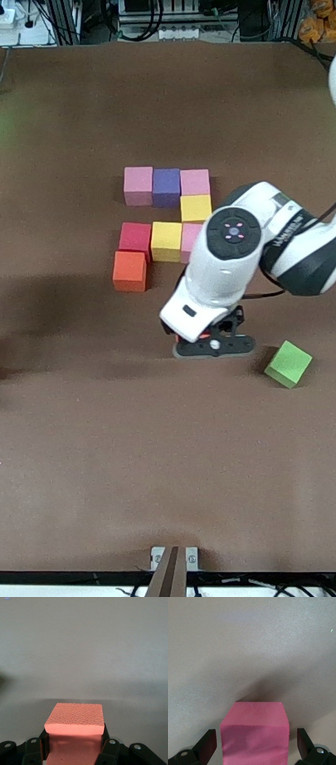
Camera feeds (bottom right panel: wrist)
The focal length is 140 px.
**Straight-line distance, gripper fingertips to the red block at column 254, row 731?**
Around 49 millimetres

